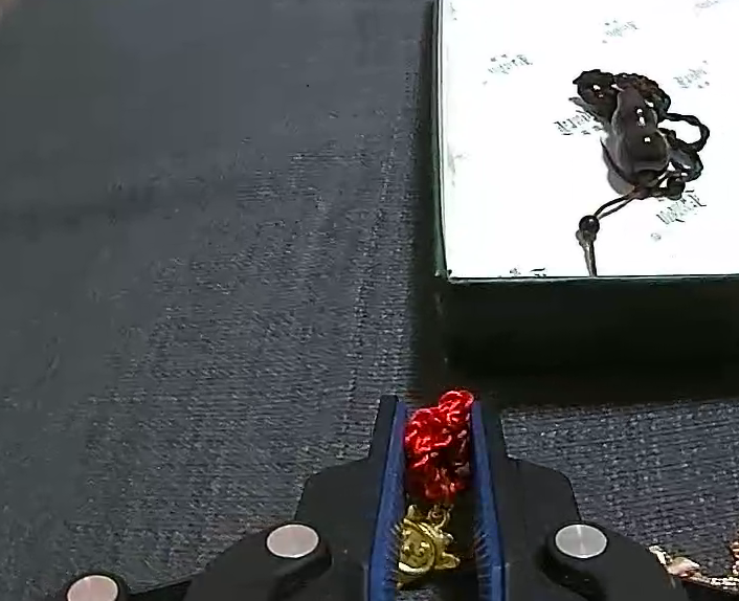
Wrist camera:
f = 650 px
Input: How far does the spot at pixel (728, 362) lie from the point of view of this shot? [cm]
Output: approx. 14.3 cm
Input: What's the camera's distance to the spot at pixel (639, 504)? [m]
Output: approx. 0.128 m
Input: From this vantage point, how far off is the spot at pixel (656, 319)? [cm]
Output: approx. 13.0 cm
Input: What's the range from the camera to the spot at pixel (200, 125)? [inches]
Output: approx. 9.0 in
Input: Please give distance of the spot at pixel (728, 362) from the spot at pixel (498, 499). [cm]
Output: approx. 9.3 cm
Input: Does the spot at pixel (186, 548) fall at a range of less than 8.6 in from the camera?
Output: yes
